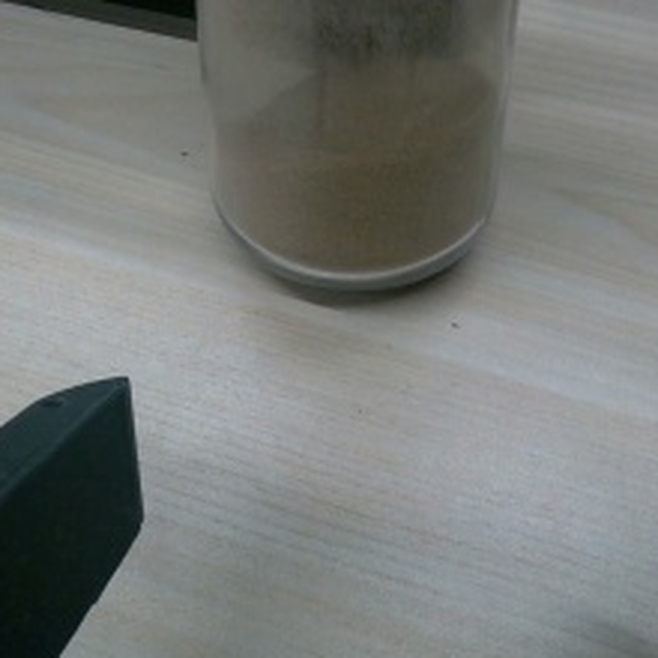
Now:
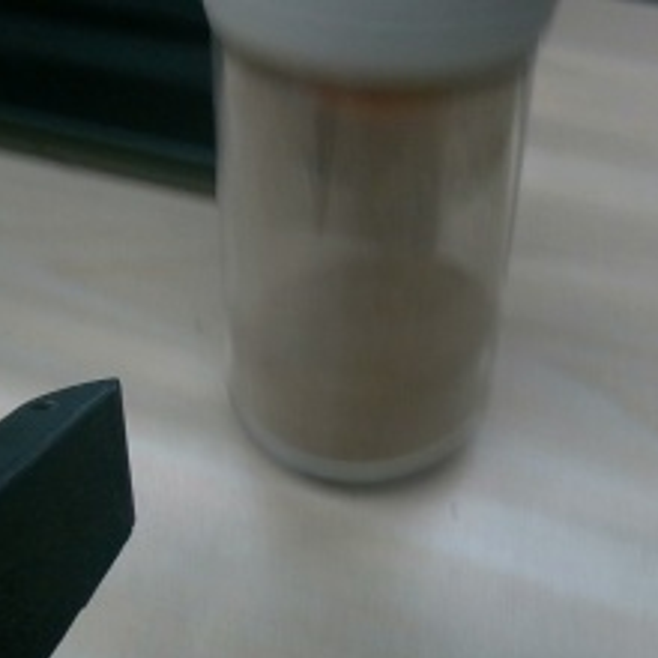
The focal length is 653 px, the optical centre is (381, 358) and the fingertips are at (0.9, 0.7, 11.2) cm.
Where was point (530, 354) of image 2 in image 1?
[538, 181]
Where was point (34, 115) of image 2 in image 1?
out of view
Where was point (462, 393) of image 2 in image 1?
[463, 197]
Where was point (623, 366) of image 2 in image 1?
[637, 197]
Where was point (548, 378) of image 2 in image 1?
[557, 203]
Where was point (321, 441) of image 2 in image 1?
[312, 250]
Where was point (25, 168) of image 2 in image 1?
out of view
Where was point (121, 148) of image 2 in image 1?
out of view
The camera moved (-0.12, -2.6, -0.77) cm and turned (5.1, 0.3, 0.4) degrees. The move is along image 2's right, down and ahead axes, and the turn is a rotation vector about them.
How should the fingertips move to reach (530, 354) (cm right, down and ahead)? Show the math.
In image 1: (538, 181)
Lens distortion: small
Without the rotation = (538, 181) rotated by (-5.1, -0.3, -0.4) degrees = (530, 241)
Disparity in y = 241 - 354 = -113 px
Pixels from centre = 241 - 358 = -117 px
Depth = (focal length * move down - pixels from centre * move ahead) / disparity = (653 * (-2.6) - (-117) * (-0.77)) / (-113) = (-1697.8 - 90.09) / (-113) = -1787.89 / (-113) = 15.8 cm
Right of the camera = (x - centre x) * depth / focal length = (530 - 381) * 15.8 / 653 = 3.6 cm
Down from the camera = (y - centre y) * depth / focal length = (354 - 358) * 15.8 / 653 = -0.1 cm
From the fingertips = (right, down, depth) - fingertips = (3.6, -0.1, 15.8) - (0.9, 0.7, 11.2) = (2.7, -0.8, 4.6) cm
Between the fingers? no
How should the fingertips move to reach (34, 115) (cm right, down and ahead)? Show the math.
In image 1: out of view, so can't triangulate
Depth by eye ≈ 20.4 cm
Right of the camera ≈ -11.0 cm
Down from the camera ≈ -7.7 cm
From the fingertips = (right, down, depth) - fingertips = (-11.0, -7.7, 20.4) - (0.9, 0.7, 11.2) = (-11.9, -8.4, 9.2) cm
Between the fingers? no
